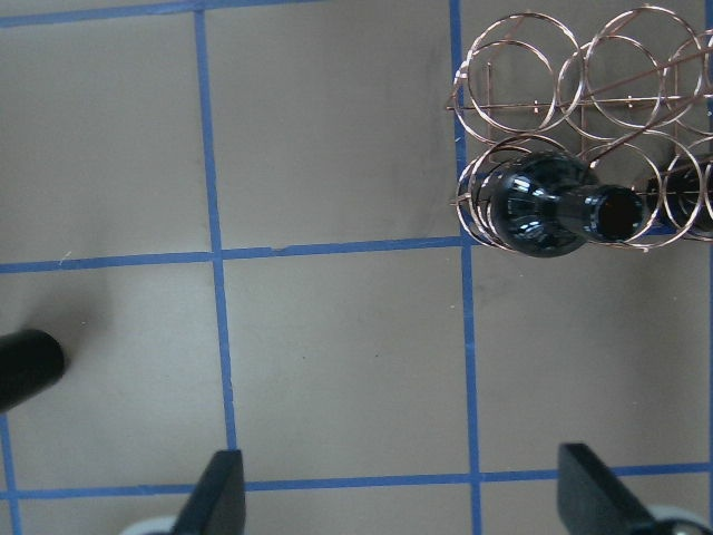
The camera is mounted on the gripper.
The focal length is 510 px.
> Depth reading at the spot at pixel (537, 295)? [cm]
50.4 cm
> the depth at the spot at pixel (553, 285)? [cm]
50.2 cm
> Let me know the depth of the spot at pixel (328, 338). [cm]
51.4 cm
